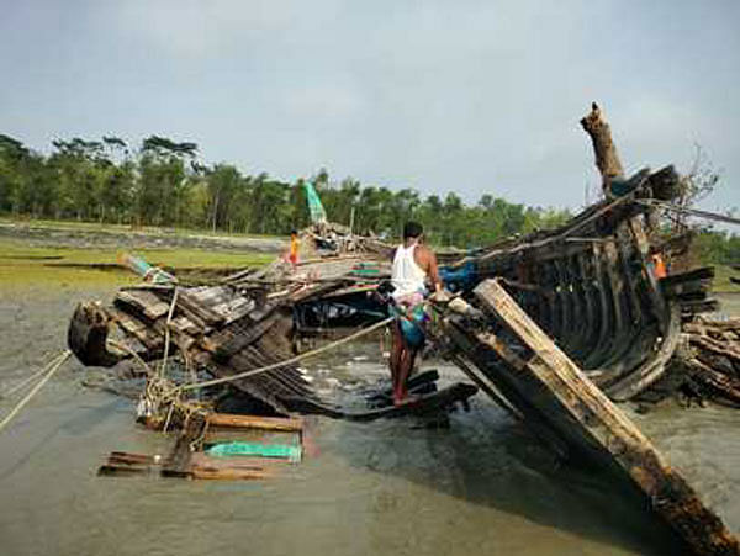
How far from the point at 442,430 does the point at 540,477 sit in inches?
61.6

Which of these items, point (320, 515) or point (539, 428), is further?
point (539, 428)

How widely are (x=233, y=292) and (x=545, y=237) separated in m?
5.40

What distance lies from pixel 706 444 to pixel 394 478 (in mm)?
4021

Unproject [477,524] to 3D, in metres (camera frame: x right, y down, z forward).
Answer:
(0.84, 1.91, 4.07)

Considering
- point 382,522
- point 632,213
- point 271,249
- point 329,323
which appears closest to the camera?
point 382,522

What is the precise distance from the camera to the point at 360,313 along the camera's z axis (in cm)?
1502

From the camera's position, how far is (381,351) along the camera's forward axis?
12.5 metres

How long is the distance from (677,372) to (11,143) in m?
80.6

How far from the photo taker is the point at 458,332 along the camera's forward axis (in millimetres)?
4484

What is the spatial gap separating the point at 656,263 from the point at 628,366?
1550mm

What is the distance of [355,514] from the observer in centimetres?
425

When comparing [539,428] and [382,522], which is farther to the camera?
[539,428]

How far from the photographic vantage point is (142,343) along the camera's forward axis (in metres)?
5.89

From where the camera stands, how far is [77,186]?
53.6 m

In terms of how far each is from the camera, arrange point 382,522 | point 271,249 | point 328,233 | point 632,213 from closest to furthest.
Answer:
point 382,522 → point 632,213 → point 328,233 → point 271,249

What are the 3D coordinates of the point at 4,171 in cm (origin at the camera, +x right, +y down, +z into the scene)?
(-3610, -1047, 5181)

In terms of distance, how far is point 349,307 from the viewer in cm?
1467

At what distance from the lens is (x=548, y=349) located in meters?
3.53

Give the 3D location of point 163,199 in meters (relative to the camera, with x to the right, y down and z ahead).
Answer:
(-22.66, -8.66, 57.56)

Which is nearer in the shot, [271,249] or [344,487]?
[344,487]

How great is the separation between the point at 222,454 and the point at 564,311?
5608 mm

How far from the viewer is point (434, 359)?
11.7 metres
